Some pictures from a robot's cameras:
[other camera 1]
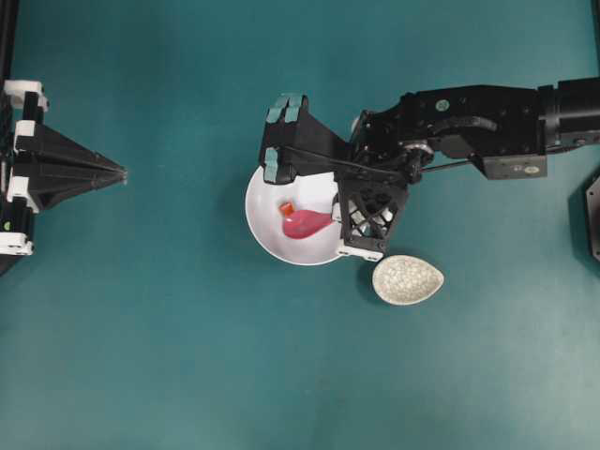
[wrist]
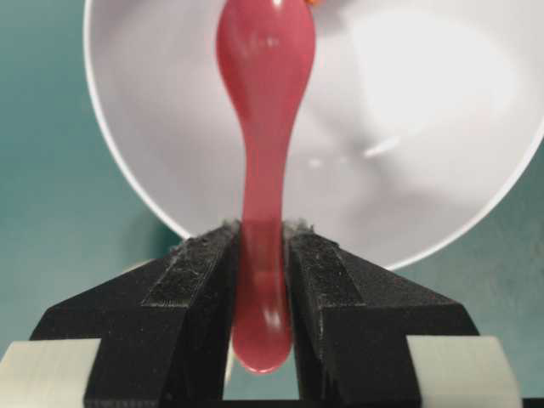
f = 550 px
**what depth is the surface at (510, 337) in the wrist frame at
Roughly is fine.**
About 274 mm.

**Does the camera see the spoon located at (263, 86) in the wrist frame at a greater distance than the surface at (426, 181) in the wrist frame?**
No.

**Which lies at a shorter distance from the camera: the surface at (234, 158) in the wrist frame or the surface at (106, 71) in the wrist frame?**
The surface at (106, 71) in the wrist frame.

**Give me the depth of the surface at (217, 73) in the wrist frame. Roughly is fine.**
About 235 mm.

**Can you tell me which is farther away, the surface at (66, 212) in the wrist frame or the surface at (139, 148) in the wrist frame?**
The surface at (66, 212) in the wrist frame.

